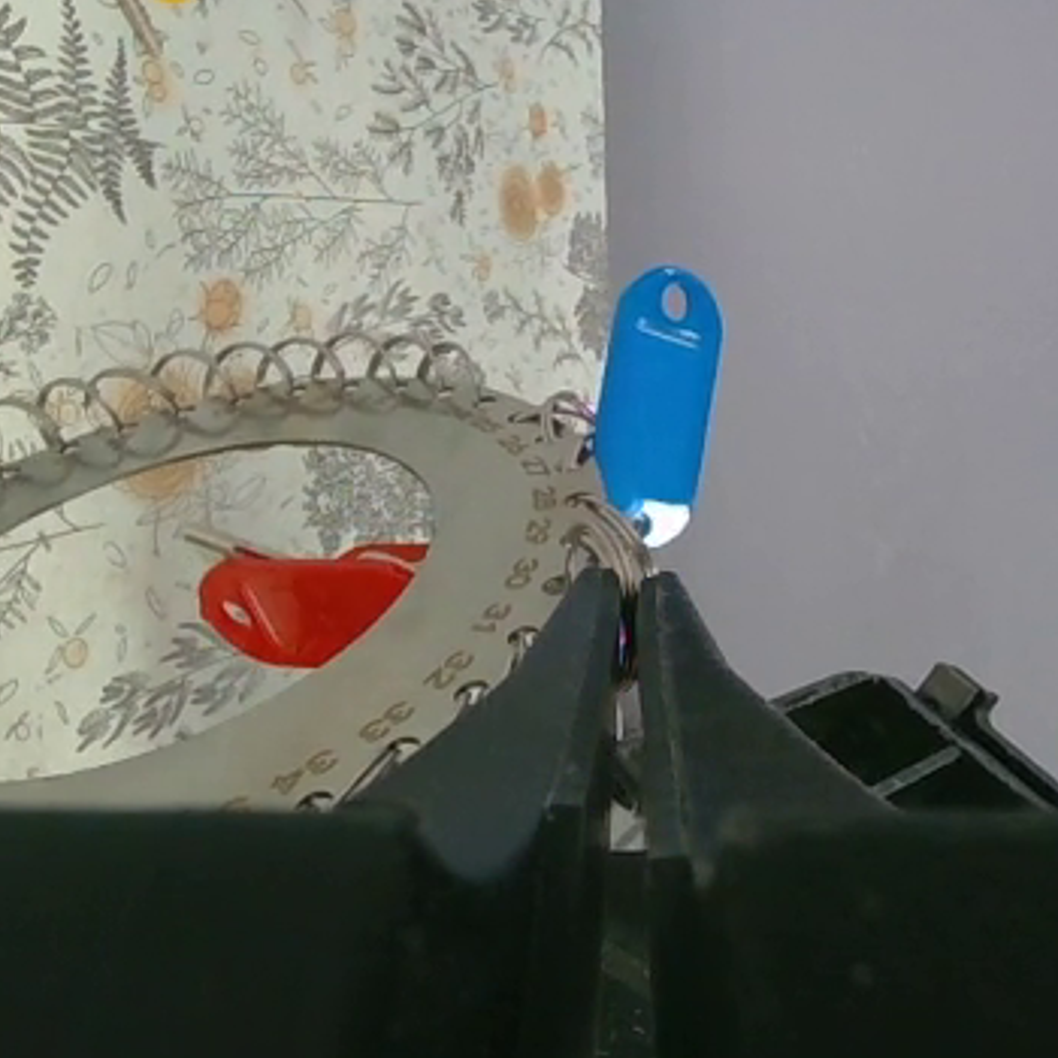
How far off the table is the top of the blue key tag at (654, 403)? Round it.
~25 cm.
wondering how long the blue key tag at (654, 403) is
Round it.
~4 cm.
